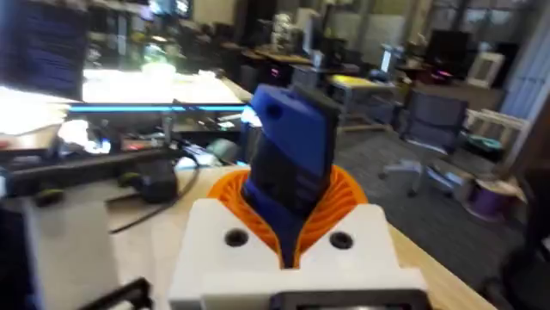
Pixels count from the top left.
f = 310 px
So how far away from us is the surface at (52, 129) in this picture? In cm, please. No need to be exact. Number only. 138
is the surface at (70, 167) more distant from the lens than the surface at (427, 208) Nope
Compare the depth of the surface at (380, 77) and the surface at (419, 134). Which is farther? surface at (380, 77)
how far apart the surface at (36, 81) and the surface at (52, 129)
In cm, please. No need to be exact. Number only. 24
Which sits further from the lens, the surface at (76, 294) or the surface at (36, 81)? surface at (36, 81)
